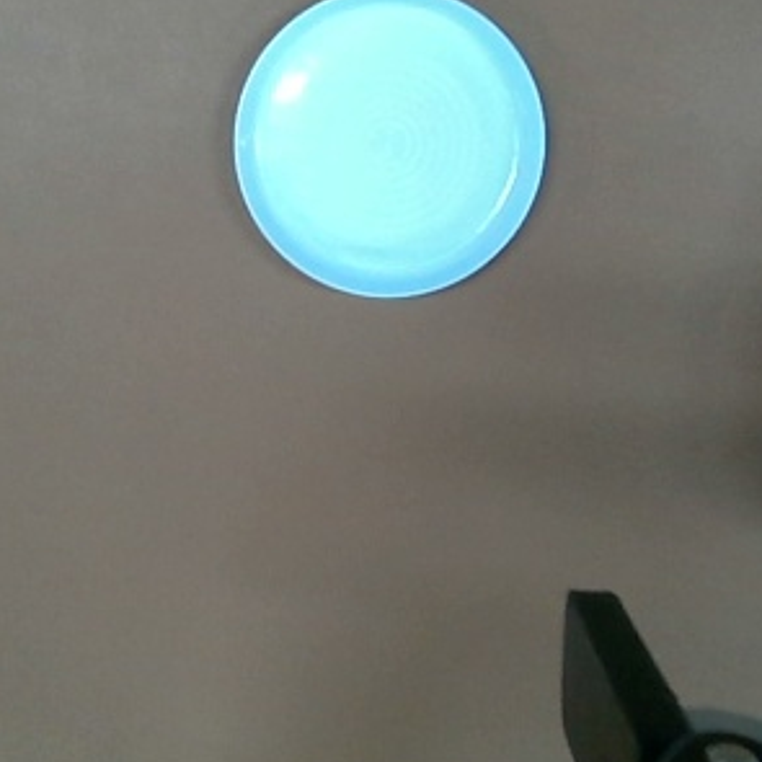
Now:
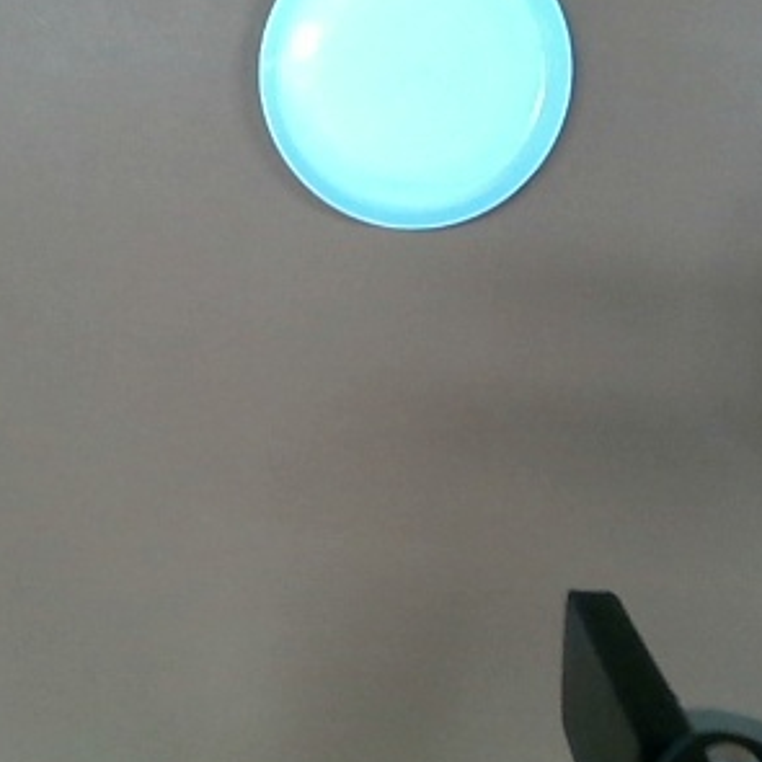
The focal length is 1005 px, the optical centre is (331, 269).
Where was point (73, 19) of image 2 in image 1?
[51, 85]
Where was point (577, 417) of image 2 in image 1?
[551, 483]
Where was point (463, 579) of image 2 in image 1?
[437, 646]
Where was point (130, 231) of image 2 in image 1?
[106, 295]
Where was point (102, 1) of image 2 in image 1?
[80, 67]
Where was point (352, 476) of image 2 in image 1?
[326, 541]
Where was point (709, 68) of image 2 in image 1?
[681, 139]
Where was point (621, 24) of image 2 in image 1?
[594, 95]
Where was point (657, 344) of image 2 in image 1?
[630, 412]
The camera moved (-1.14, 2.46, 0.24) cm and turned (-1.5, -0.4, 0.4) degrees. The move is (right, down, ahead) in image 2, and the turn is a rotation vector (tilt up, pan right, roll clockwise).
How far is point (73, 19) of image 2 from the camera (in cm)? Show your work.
Same point in image 1: (51, 85)
Lens distortion: small
Without the rotation = (51, 85) rotated by (1.5, 0.4, -0.4) degrees = (56, 60)
Disparity in y = 60 - 19 = 41 px
Pixels from centre = 60 - 269 = -209 px
Depth = (focal length * move down - pixels from centre * move ahead) / disparity = (1005 * 2.46 - (-209) * 0.24) / 41 = (2472.3 - (-50.16)) / 41 = 2522.46 / 41 = 61.5 cm
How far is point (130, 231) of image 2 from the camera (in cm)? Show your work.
Same point in image 1: (106, 295)
Lens distortion: small
Without the rotation = (106, 295) rotated by (1.5, 0.4, -0.4) degrees = (114, 270)
Disparity in y = 270 - 231 = 39 px
Pixels from centre = 270 - 269 = 1 px
Depth = (focal length * move down - pixels from centre * move ahead) / disparity = (1005 * 2.46 - 1 * 0.24) / 39 = (2472.3 - 0.24) / 39 = 2472.06 / 39 = 63.4 cm
